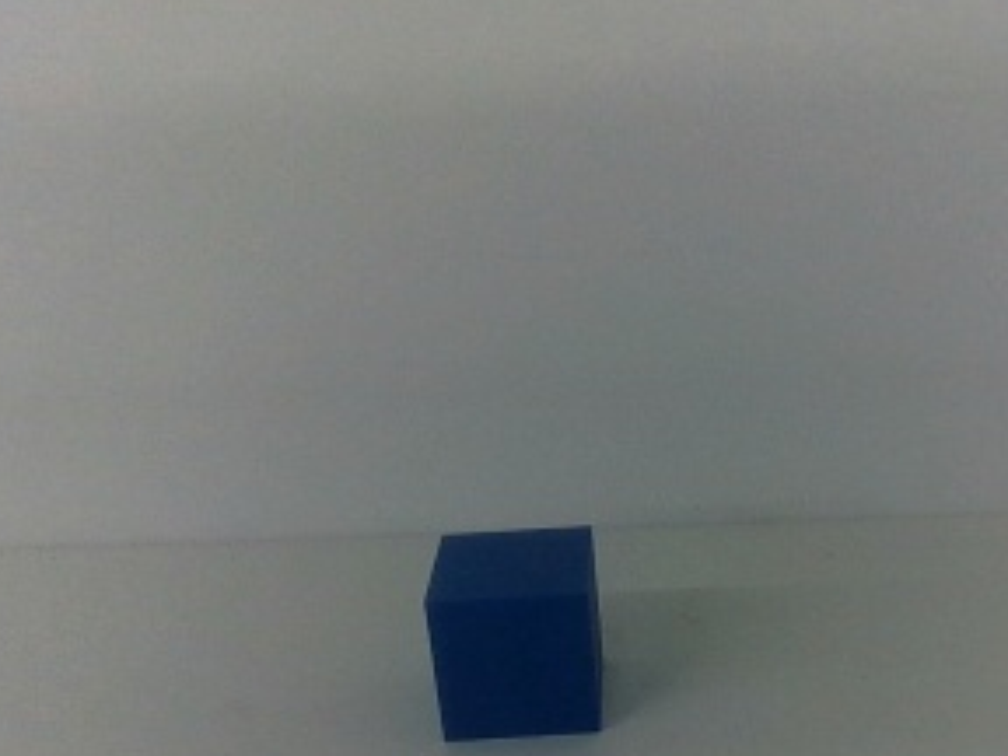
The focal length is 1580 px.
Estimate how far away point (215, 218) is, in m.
0.62
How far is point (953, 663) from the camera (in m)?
0.55
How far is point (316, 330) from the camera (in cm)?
63.7
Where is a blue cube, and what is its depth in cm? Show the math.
Pixel: (512, 607)
Opposite edges: (508, 534), (520, 737)
Apparent span = √((520 - 508)² + (737 - 534)²) = 203 px
Actual span ≈ 6.6 cm
Distance from the camera = focal length × actual span / apparent span = 1580 × 6.6 / 203 = 51.4 cm
